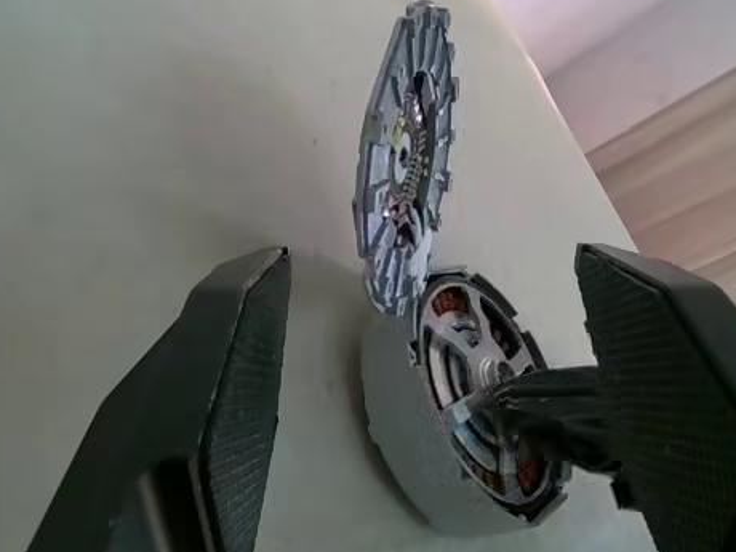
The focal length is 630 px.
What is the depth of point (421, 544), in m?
0.21
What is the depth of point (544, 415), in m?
0.20
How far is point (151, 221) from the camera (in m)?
0.18
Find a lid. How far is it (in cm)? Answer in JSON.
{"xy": [423, 88], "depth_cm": 20.3}
